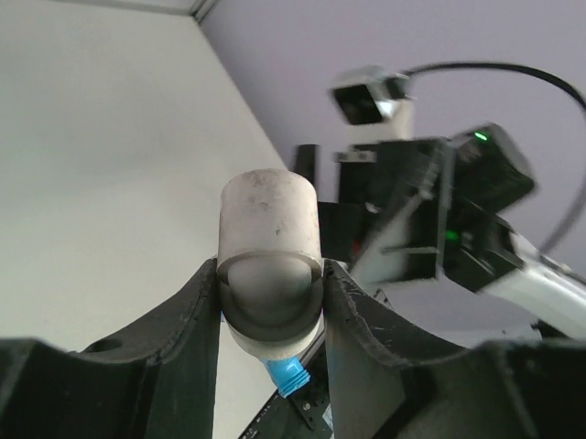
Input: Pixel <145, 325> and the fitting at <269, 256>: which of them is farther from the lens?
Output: the fitting at <269, 256>
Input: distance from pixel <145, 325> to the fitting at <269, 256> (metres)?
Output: 0.043 metres
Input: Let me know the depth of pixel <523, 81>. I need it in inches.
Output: 26.6 inches
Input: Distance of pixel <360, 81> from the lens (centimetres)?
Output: 30.8 centimetres
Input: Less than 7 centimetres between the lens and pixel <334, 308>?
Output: no
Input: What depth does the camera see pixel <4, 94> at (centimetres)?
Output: 48.6 centimetres
